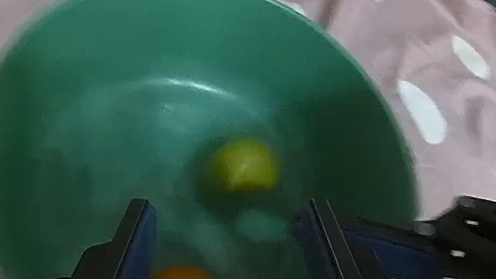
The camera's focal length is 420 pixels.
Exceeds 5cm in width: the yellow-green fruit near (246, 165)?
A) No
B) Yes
A

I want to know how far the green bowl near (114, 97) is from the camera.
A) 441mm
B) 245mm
B

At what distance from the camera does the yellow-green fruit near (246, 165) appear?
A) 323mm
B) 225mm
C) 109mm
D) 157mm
B

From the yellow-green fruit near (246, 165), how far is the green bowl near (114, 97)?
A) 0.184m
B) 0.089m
B

